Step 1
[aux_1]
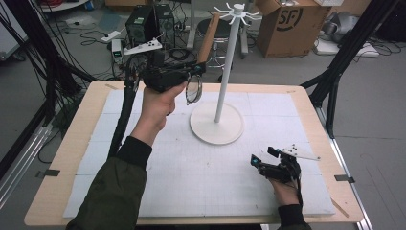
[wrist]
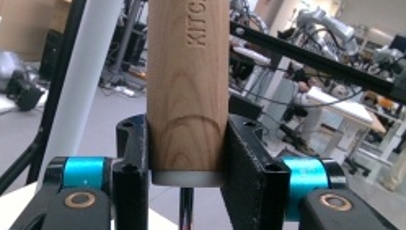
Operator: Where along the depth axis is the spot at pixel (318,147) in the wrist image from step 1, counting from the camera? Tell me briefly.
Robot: Maybe 3.90 meters.
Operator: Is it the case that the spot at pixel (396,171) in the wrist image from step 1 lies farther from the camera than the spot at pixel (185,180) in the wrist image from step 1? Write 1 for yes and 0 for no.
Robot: 1
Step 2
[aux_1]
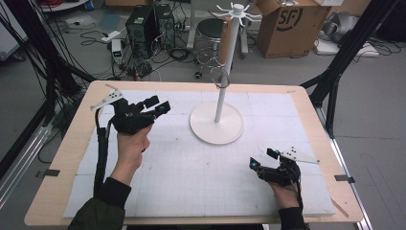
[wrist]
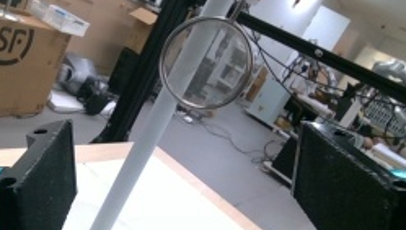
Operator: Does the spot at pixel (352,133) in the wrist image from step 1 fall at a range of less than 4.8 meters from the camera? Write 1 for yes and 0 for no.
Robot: 1
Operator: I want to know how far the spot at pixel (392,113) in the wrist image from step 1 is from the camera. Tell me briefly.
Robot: The spot at pixel (392,113) in the wrist image from step 1 sits about 3.98 meters away.
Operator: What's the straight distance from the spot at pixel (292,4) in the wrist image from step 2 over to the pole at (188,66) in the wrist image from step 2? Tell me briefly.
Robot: That's roughly 5.33 meters.
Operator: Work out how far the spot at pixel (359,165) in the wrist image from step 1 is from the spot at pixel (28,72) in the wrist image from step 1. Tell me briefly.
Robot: I'd say 3.36 meters.
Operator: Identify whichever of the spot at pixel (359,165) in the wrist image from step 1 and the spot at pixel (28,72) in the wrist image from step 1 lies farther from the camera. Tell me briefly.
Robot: My answer is the spot at pixel (359,165) in the wrist image from step 1.
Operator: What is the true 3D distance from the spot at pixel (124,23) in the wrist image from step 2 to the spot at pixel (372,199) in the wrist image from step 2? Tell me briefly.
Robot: Around 3.52 meters.
